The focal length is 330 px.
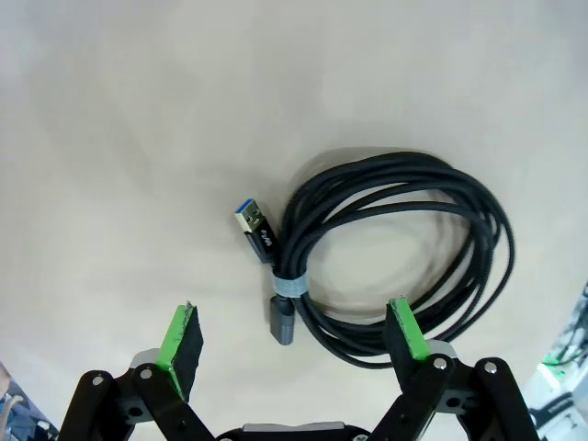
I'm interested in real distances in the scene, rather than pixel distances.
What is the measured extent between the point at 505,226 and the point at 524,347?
0.624ft

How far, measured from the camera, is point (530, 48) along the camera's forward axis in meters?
0.136

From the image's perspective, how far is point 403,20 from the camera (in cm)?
13.0

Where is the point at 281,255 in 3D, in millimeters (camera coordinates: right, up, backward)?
(-6, -15, -167)

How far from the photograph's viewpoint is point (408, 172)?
153 millimetres

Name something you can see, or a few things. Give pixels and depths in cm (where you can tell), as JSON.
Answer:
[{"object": "USB plug", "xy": [256, 230], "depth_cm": 16.3}, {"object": "pale tie", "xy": [288, 286]}]

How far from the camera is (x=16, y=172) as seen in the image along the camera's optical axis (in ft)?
0.471

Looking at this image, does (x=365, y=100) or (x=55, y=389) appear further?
(x=55, y=389)

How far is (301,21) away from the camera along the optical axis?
0.129 metres

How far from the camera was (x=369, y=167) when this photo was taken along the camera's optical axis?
0.152m

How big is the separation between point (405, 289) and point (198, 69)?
176mm

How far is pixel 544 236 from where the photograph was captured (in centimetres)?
20.0

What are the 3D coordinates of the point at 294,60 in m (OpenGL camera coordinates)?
(0.000, 0.075, -0.137)

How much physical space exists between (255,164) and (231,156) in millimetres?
12

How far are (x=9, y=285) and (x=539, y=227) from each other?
0.390 metres

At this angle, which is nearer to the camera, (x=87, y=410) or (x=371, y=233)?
(x=87, y=410)

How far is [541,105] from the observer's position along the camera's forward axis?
0.501 ft

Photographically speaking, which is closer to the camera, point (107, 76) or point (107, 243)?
point (107, 76)
